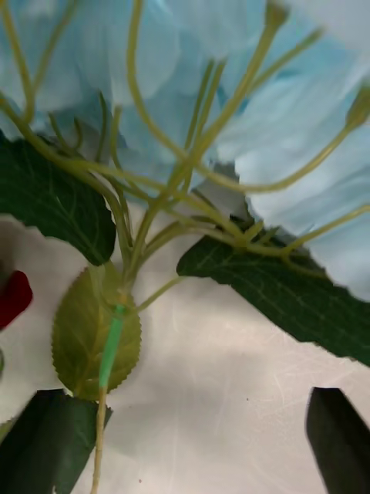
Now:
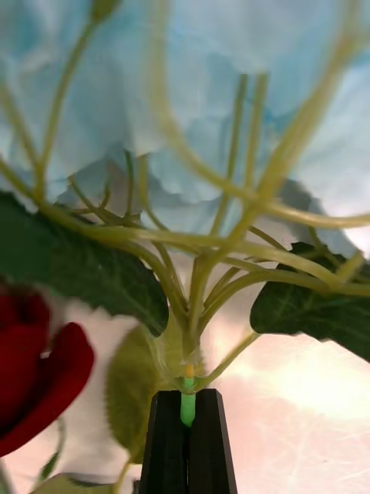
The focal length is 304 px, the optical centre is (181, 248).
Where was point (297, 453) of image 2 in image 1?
[223, 392]
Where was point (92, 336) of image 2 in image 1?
[38, 286]
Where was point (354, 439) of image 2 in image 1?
[271, 378]
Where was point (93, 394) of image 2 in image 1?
[41, 340]
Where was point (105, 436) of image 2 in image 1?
[54, 380]
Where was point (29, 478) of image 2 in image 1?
out of view
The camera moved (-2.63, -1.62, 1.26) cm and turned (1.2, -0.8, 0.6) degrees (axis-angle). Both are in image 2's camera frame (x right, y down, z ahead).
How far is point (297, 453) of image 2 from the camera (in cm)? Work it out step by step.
Match in image 1: (223, 392)
Lens distortion: small
Corrected for the turn = (223, 392) rotated by (-1.2, 0.8, -0.6) degrees = (229, 400)
Shift in x = 229 − 297 = -68 px
Pixels from centre = 229 − 181 = 48 px
Depth = (focal length × move right − pixels from centre × move ahead) / shift = (304 × (-2.63) − 48 × 1.26) / (-68) = (-799.52 − 60.48) / (-68) = -860 / (-68) = 12.6 cm
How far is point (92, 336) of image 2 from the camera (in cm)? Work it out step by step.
Match in image 1: (38, 286)
Lens distortion: small
Corrected for the turn = (38, 286) rotated by (-1.2, 0.8, -0.6) degrees = (43, 294)
Shift in x = 43 − 92 = -49 px
Pixels from centre = 43 − 181 = -138 px
Depth = (focal length × move right − pixels from centre × move ahead) / shift = (304 × (-2.63) − (-138) × 1.26) / (-49) = (-799.52 − (-173.88)) / (-49) = -625.64 / (-49) = 12.8 cm
